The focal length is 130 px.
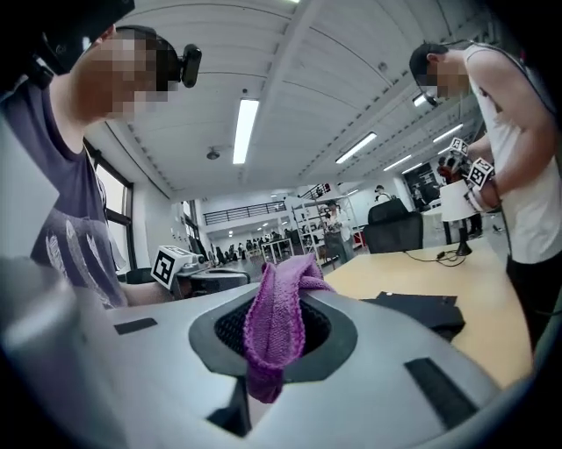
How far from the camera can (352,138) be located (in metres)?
2.456

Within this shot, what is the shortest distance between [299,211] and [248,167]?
2.029 meters

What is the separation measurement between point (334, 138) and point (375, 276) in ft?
10.157

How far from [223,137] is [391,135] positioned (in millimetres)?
4271

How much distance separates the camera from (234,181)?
3.461 metres

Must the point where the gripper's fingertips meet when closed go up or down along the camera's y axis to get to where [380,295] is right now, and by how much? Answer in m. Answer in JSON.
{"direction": "down", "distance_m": 0.265}

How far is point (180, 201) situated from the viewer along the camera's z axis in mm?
2961

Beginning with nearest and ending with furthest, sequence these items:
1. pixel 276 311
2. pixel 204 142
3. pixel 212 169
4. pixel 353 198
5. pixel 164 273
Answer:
pixel 276 311
pixel 164 273
pixel 204 142
pixel 212 169
pixel 353 198

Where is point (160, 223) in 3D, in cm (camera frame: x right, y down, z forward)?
(-230.6, 4.1, 207.7)

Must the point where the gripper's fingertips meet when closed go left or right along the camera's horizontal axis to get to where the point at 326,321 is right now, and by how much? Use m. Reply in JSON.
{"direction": "right", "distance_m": 0.032}

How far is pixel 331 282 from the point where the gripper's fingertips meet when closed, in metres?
0.821

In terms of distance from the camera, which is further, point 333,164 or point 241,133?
point 333,164

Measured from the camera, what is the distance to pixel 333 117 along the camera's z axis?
1.997 metres

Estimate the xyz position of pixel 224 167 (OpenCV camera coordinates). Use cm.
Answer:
(-122.2, -121.4, 273.7)

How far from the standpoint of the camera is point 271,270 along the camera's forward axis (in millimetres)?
99

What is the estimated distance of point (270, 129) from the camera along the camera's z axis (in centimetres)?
203.1

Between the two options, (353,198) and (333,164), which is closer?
(333,164)

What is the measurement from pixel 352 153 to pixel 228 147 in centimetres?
278.1

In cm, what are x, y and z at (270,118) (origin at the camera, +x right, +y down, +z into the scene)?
(-14.1, -163.0, 180.3)

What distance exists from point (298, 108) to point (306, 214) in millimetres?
2558

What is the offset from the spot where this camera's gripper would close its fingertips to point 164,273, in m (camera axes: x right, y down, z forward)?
(-0.222, 0.052, 0.101)

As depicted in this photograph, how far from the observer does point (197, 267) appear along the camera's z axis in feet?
0.802

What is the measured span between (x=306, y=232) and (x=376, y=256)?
2829mm

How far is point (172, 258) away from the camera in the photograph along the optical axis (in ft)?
0.706

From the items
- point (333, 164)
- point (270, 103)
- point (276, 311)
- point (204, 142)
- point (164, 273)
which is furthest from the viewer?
point (333, 164)

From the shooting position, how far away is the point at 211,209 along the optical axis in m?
4.199
